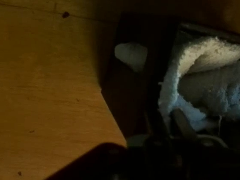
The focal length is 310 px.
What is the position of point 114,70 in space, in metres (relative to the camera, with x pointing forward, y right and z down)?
(0.277, -0.005, -0.017)

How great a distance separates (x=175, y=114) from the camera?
0.530ft

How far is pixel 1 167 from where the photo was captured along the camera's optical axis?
0.308m

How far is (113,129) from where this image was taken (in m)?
0.321

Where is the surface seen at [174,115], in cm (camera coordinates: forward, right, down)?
(16.2, 2.8, 1.3)

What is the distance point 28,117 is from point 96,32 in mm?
105

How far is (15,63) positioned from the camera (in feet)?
0.933

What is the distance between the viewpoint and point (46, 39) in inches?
11.19

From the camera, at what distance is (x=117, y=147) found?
12.3 cm

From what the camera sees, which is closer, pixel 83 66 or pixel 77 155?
pixel 83 66

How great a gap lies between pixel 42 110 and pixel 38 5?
3.86 inches

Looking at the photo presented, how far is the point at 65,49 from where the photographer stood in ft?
0.952

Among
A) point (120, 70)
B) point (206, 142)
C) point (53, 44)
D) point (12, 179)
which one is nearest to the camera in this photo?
point (206, 142)

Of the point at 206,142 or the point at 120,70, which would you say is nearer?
the point at 206,142

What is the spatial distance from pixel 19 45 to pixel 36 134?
8.9 centimetres

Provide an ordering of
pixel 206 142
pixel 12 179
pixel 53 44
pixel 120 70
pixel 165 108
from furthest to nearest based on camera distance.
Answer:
pixel 12 179 > pixel 53 44 > pixel 120 70 > pixel 165 108 > pixel 206 142

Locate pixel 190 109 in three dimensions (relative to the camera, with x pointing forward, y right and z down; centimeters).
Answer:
(21.3, 4.7, 1.3)

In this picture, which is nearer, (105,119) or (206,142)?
(206,142)

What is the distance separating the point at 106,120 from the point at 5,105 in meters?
0.099

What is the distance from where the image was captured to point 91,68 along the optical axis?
30.0 centimetres

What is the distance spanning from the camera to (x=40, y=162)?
1.033 ft

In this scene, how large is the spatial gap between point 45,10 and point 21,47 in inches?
1.59

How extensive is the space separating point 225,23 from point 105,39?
12.1cm
